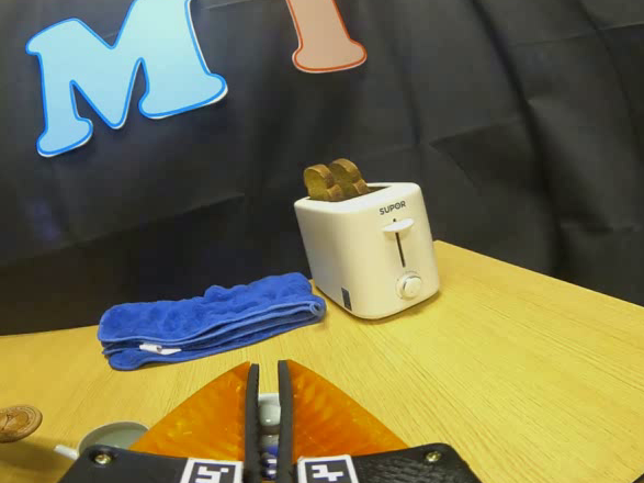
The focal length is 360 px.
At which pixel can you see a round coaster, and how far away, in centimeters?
[14, 420], 23.4 centimeters

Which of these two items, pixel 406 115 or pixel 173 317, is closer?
pixel 173 317

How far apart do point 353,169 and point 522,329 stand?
12.60 inches

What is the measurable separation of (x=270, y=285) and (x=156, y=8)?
2.110ft

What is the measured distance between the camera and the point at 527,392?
21.9cm

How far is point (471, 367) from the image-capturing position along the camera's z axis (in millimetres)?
282

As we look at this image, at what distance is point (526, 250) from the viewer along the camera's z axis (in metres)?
0.624

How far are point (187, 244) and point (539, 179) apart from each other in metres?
0.673

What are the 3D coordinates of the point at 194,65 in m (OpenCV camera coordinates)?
(-0.219, -0.359, 0.524)

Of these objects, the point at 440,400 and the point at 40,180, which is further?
the point at 40,180

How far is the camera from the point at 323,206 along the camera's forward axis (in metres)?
0.440

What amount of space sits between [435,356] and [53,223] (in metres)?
0.653

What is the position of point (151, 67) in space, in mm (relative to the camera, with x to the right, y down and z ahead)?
(-296, -355, 503)

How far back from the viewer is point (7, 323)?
506mm

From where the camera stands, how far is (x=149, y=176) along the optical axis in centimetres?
54.3

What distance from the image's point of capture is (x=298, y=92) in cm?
59.7

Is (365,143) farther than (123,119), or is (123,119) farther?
(365,143)

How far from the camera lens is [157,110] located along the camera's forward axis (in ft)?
1.710
